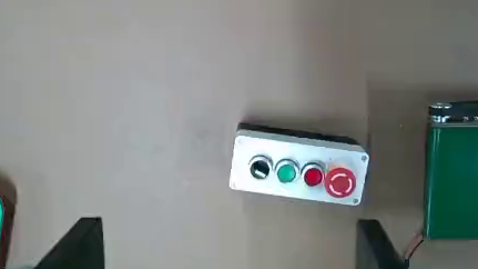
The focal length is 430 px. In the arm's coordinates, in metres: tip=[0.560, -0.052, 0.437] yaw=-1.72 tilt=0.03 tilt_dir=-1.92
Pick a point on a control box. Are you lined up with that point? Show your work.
Control box: pixel (294, 163)
Spot straight below the gripper: (246, 80)
Gap right in the image ≈ 0.060 m
Gap up in the image ≈ -0.096 m
Image right, in the arm's axes = (cos(yaw), sin(yaw)) = (cos(-1.72), sin(-1.72)) = (-0.149, -0.989)
Image up, in the arm's axes = (-sin(yaw), cos(yaw)) = (0.989, -0.149)
Move = gap right · image right + gap up · image up = 0.060 · (-0.149, -0.989) + (-0.096) · (0.989, -0.149) = (-0.104, -0.045) m
Goal = tip + move = (0.560, -0.052) + (-0.104, -0.045) = (0.456, -0.097) m
Length of the move = √((-0.104)² + (-0.045)²) = 0.113 m
Lined up (within 0.02 m)? 0.113 ≥ 0.02, so no
